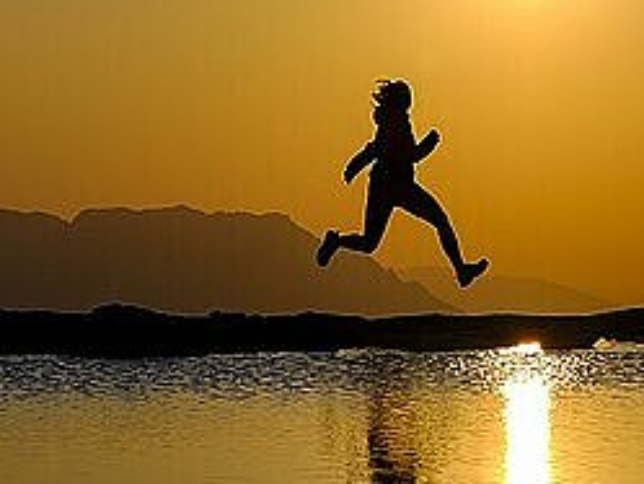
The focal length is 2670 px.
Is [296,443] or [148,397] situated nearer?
[296,443]

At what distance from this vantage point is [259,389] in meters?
25.9

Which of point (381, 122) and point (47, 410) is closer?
point (47, 410)

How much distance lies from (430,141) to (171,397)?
15.5ft

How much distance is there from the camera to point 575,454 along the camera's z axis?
1938 centimetres

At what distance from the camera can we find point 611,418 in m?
22.8

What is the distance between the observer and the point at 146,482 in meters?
17.5

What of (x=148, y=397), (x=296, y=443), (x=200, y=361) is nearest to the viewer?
(x=296, y=443)

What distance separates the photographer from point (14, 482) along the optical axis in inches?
692

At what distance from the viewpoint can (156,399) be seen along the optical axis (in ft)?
81.0

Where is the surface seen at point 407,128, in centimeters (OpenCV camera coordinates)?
(90, -120, 2829)

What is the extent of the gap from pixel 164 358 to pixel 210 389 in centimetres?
401

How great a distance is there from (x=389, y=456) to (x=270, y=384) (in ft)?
24.0

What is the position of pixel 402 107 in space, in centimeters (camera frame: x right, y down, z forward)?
(85, -143, 2837)

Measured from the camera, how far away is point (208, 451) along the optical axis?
19.6 meters

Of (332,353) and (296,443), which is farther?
(332,353)

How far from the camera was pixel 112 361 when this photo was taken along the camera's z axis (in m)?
29.6

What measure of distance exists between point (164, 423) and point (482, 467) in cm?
441

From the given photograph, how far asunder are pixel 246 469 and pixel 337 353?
41.3 ft

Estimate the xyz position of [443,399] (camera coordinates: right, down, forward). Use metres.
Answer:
(1.12, 1.46, 24.77)

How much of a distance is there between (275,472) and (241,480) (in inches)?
20.0

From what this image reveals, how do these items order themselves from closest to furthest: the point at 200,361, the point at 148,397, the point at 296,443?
the point at 296,443
the point at 148,397
the point at 200,361

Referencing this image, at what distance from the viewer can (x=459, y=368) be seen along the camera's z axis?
94.7 ft
